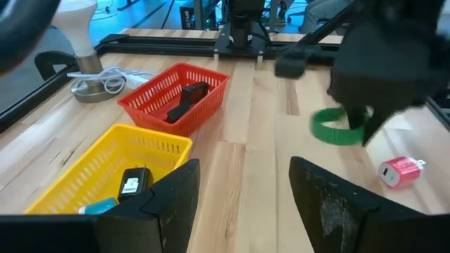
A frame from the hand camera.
Input: To put the yellow basket @ (131, 147) dead centre, is aiming the camera a bit more to the left the correct fix?
(a) yes
(b) no
Output: a
Input: Which of the image's two halves, right or left, should you print if you want the part of the red basket @ (148, 102) out of the print?
(a) left
(b) right
Output: b
Input: Drag the yellow basket @ (131, 147) horizontally toward the nearest side edge of the frame. Which of its sides is at the back, left or right?
(a) right
(b) left
Output: a
